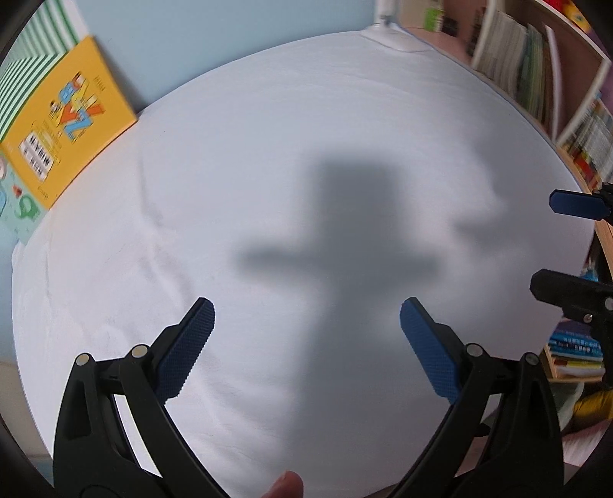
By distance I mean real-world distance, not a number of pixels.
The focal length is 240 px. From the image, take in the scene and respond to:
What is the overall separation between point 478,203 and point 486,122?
17.8cm

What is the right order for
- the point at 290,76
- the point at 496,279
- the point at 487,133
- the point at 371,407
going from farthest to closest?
the point at 290,76
the point at 487,133
the point at 496,279
the point at 371,407

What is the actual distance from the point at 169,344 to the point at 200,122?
312 mm

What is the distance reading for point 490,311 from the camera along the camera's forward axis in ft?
0.533

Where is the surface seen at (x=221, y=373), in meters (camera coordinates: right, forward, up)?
(-0.071, 0.163, -0.111)

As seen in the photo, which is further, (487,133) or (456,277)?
(487,133)

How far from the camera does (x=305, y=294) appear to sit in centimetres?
18.5

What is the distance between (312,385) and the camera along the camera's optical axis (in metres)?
0.157

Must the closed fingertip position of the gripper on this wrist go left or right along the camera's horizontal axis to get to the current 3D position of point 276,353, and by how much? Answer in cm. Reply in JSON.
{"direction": "left", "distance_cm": 2.4}

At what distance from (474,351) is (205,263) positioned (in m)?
0.207

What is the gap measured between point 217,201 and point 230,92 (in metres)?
0.210

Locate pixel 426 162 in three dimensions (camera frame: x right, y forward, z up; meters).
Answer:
(0.129, 0.226, 0.085)

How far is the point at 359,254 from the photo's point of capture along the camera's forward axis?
0.635ft

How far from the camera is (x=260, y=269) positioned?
19.5 centimetres

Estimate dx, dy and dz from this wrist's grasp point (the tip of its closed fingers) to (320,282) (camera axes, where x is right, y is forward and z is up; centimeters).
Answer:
(1.0, 5.7, 0.0)

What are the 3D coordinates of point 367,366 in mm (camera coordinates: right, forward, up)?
(46, 159, -97)

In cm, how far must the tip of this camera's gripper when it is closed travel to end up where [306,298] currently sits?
5.4

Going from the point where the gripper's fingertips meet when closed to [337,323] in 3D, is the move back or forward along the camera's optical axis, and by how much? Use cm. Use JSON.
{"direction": "forward", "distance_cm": 4.4}

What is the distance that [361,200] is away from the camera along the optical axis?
0.697 ft

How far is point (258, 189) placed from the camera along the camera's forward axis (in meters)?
0.226

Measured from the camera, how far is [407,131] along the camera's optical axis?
24.4 cm

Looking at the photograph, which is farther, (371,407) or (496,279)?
(496,279)

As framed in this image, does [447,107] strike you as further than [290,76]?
No

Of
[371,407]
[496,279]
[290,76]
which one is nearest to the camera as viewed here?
[371,407]

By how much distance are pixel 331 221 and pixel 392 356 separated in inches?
4.94

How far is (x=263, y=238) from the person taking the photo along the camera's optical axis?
0.675 feet

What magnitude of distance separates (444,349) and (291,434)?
152 mm
